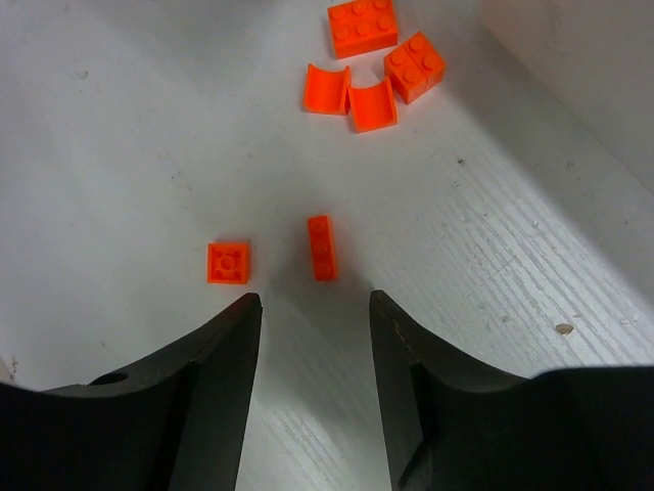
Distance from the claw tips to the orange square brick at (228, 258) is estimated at 3.9 centimeters.
